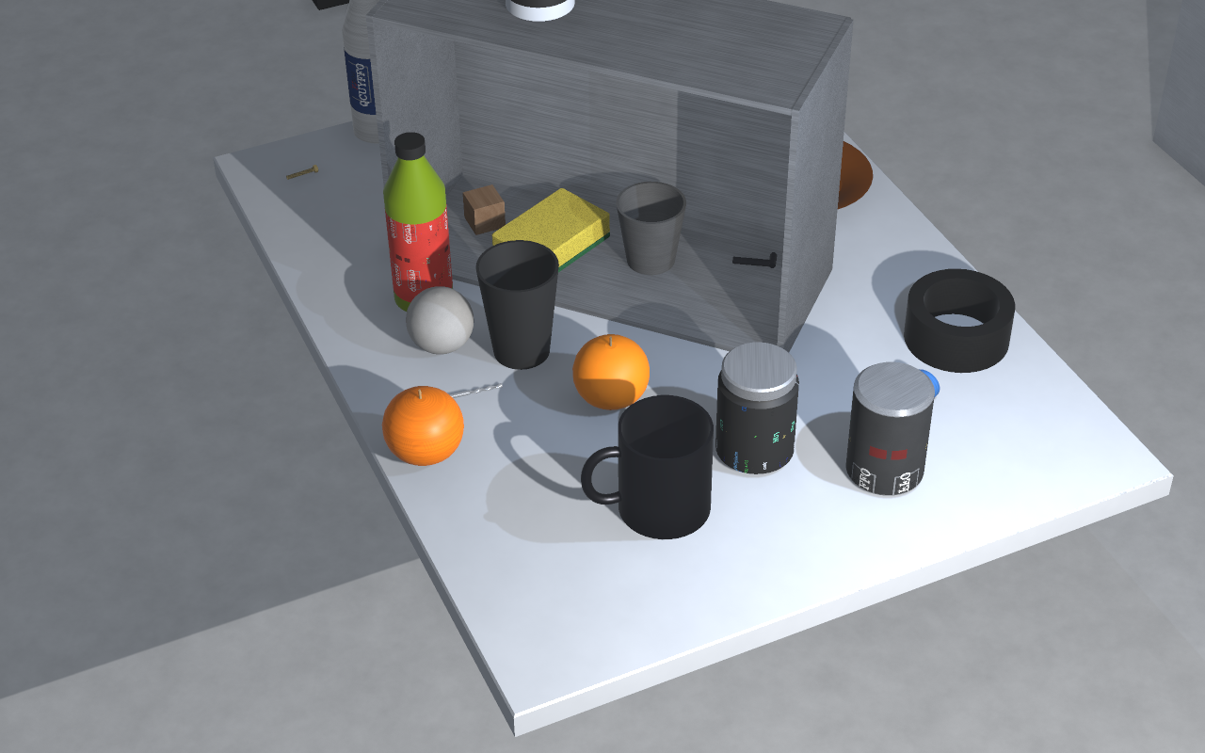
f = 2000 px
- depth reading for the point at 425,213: 6.6 ft
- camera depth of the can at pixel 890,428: 6.0 ft
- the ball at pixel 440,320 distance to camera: 6.5 ft
